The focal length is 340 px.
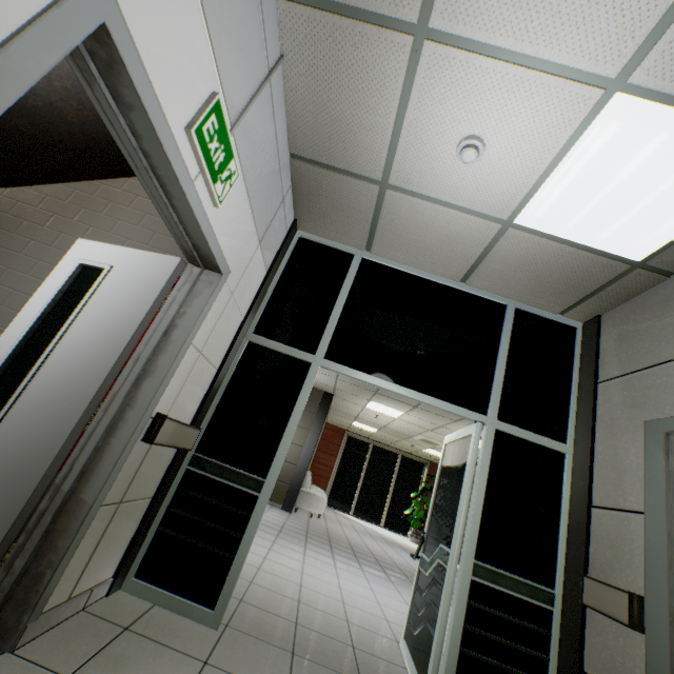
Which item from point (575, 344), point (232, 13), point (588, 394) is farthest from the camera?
point (575, 344)

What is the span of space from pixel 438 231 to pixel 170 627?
11.2 feet

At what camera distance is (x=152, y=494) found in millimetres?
2383

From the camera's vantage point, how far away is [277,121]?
2312 mm

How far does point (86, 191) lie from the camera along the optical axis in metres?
3.44

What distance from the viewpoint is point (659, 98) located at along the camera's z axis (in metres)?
1.66

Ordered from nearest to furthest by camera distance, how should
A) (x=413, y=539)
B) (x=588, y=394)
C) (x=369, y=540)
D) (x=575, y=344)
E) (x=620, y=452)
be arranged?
(x=620, y=452)
(x=588, y=394)
(x=575, y=344)
(x=369, y=540)
(x=413, y=539)

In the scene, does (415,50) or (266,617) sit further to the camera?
(266,617)

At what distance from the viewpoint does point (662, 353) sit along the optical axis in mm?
2371

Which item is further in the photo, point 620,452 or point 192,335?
point 620,452

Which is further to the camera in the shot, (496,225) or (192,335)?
(496,225)

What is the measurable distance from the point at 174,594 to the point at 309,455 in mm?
7017

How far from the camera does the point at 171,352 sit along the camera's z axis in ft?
6.72

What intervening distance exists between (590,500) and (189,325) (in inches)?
124

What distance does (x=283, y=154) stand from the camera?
260 cm

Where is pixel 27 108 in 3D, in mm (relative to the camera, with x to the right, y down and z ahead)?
(-2555, -1884, 2785)

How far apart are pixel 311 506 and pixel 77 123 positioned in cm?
915

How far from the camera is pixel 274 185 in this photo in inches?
104

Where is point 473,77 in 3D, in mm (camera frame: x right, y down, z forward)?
(739, -1406, 1825)

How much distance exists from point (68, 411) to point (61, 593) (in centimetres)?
93

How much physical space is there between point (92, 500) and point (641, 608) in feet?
10.1

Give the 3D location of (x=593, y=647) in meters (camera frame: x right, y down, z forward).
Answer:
(1.63, 1.97, 2.14)

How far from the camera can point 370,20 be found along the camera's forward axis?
1768 millimetres
